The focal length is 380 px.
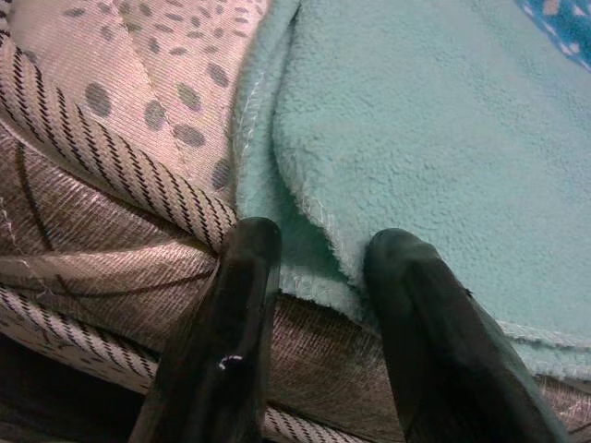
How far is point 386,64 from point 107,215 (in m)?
0.103

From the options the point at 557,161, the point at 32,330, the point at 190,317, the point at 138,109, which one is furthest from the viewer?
the point at 557,161

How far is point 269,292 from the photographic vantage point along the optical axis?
75 millimetres

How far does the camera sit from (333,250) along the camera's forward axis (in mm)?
96

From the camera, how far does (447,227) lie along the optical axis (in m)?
0.118

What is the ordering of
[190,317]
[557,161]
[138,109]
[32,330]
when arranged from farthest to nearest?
1. [557,161]
2. [32,330]
3. [138,109]
4. [190,317]

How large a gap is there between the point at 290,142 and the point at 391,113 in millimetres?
41

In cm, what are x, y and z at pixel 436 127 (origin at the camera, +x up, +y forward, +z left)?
(3.2, 13.3, -4.9)

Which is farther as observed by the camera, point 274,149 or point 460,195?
point 460,195

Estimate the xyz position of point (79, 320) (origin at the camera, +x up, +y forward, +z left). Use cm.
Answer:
(-3.1, 11.0, 6.5)

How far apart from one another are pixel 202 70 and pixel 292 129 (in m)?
0.030

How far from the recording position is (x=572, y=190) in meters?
0.160

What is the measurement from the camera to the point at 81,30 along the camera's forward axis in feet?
0.309

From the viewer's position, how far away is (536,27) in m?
0.237

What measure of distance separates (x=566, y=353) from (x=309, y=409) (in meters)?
0.083

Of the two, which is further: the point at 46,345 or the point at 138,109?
the point at 46,345

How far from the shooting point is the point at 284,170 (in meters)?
0.101

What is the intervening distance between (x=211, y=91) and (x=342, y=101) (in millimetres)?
39

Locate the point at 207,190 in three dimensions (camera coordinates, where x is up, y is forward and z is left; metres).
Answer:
(0.007, 0.097, 0.024)

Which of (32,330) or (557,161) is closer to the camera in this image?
(32,330)

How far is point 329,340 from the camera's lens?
0.101 metres

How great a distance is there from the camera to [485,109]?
157 millimetres

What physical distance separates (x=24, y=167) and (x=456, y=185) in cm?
12.3
